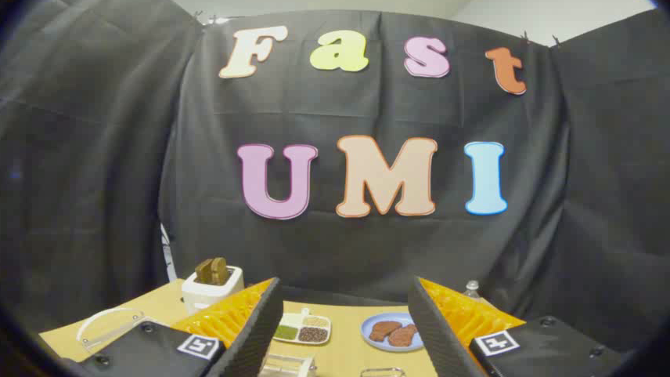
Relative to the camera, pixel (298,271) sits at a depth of 35.8 in.
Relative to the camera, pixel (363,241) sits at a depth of 34.9 in.
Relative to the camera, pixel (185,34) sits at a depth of 33.2 in.
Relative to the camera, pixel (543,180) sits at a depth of 29.9 in.
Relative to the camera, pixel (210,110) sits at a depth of 36.5 in.
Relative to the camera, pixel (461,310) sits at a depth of 3.6 in.
